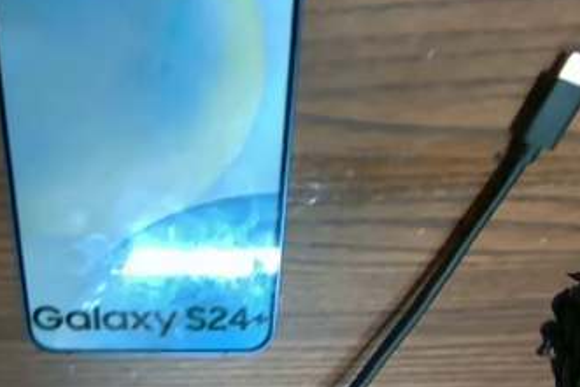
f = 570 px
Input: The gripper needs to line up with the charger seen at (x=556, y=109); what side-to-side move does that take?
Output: right: 8.6cm
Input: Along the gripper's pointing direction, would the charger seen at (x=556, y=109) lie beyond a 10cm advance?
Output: no
